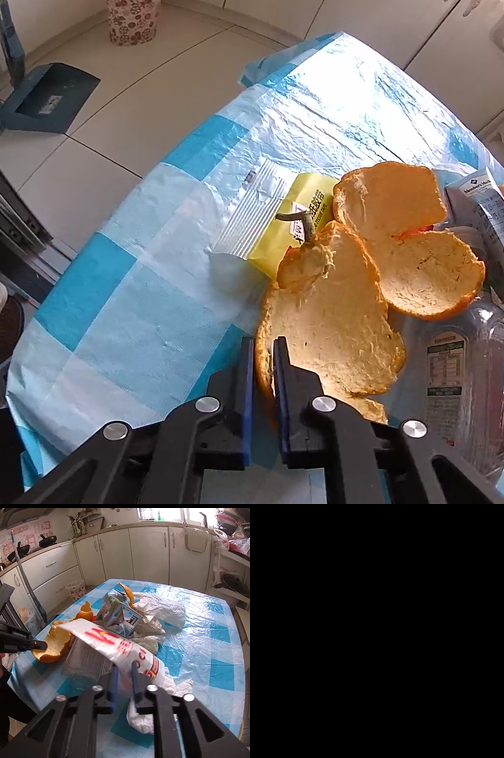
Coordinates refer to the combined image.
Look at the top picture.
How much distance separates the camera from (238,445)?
0.065m

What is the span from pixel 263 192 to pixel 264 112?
0.237 feet

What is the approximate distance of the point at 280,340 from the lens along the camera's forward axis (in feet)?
0.371

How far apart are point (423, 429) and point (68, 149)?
0.814 metres

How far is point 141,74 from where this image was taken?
2.486 feet

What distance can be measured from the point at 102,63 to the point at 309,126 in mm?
930

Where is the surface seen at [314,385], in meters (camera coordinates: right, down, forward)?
(0.020, 0.043, 0.088)

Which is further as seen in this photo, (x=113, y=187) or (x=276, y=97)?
(x=113, y=187)

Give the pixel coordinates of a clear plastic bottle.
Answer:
(467, 368)

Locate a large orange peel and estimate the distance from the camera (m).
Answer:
(333,325), 0.135 m

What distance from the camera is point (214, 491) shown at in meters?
0.106

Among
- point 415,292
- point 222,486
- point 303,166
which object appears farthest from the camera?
point 303,166

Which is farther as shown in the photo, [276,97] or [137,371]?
[276,97]

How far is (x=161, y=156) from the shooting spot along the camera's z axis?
67.1 cm

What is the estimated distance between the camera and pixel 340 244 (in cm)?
14.1

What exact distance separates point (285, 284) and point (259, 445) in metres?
0.080

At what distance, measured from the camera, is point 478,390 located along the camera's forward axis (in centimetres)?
10.9

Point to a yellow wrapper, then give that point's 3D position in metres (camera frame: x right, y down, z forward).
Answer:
[274,245], at (0.011, -0.003, 0.149)

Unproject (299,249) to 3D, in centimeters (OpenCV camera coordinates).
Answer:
(2.2, -0.1, 13.6)

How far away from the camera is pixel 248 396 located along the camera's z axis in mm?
82
